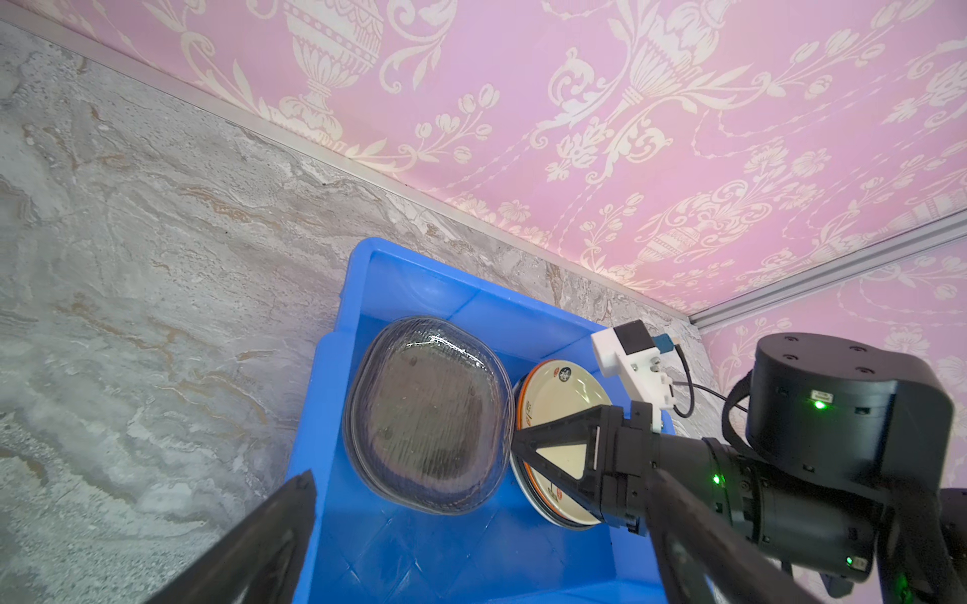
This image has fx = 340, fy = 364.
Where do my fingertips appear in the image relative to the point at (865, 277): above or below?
below

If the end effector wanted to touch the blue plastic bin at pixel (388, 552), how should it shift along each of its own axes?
left: 2.7 inches, down: 7.5 inches, forward: 3.3 inches

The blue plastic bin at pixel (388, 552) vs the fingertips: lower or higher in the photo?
lower

